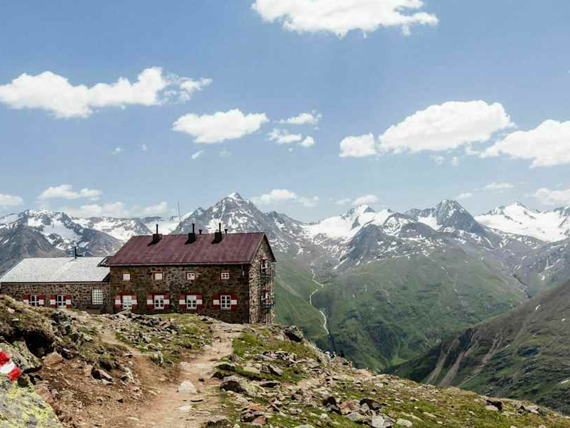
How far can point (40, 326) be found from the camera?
24.5 meters

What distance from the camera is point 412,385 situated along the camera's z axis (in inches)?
1659

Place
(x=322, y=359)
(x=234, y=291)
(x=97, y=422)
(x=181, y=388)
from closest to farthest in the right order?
(x=97, y=422), (x=181, y=388), (x=322, y=359), (x=234, y=291)

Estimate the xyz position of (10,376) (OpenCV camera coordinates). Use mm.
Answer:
(-8708, 5184, 14731)

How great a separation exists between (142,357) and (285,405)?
12.0 m

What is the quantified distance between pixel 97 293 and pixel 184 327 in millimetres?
31784

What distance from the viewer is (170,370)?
30.9 metres

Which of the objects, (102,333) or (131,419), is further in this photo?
(102,333)

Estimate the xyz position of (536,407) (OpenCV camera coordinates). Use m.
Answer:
(20.99, 16.33, 40.84)

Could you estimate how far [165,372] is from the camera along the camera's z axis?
30.1 m

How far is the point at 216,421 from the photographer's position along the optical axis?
20.1m

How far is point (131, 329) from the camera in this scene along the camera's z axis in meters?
41.2

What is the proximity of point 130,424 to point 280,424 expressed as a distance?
21.0 feet

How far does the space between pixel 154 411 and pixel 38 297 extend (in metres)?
64.9

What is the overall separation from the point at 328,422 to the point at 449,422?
9.90 m

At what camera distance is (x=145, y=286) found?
72230 millimetres

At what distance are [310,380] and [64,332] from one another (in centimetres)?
1687

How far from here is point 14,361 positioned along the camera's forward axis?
17.5 meters

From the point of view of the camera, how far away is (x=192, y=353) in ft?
125

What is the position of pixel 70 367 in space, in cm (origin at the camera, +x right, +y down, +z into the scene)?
(-1080, 777, 2353)

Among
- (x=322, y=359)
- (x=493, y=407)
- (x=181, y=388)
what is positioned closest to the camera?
(x=181, y=388)

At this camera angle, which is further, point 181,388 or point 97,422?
point 181,388

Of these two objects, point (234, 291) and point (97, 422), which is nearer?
point (97, 422)
